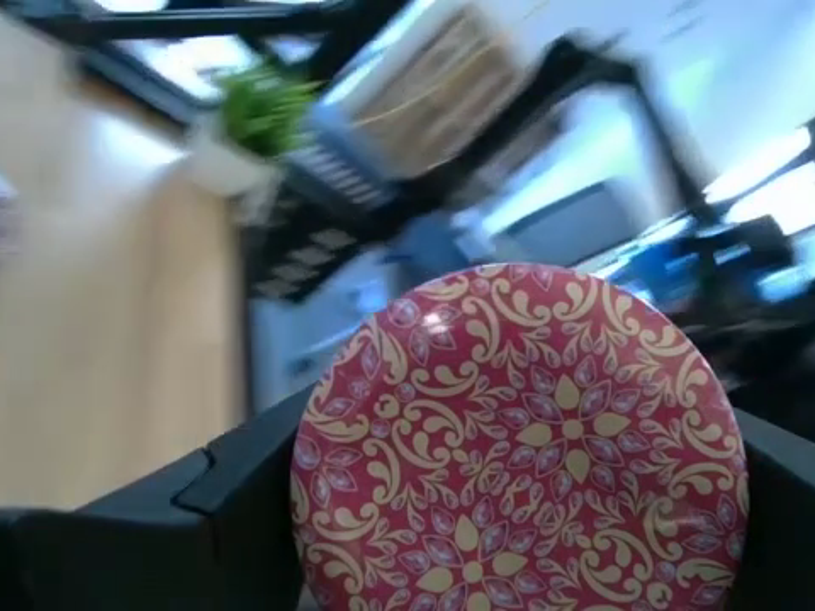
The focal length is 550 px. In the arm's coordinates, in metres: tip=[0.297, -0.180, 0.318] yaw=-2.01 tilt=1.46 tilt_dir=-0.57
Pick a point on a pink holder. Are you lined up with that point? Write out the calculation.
Pink holder: at (518, 450)
Spot straight below the gripper: below the picture
Offset right in the picture ≈ -0.013 m
Offset up in the picture ≈ -0.031 m (measured parallel to the ground, though from here the point appears above the landing spot)
Picture right, in the arm's axes = (cos(yaw), sin(yaw)) = (cos(-2.01), sin(-2.01)) = (-0.425, -0.905)
Picture up, in the arm's axes = (-sin(yaw), cos(yaw)) = (0.905, -0.425)
Move = offset right · picture right + offset up · picture up = -0.013 · (-0.425, -0.905) + (-0.031) · (0.905, -0.425) = (-0.023, 0.025) m
Goal = tip + move = (0.297, -0.180) + (-0.023, 0.025) = (0.274, -0.155) m
Length of the move = √((-0.023)² + 0.025²) = 0.034 m
Lined up (within 0.02 m)? 0.034 ≥ 0.02, so no
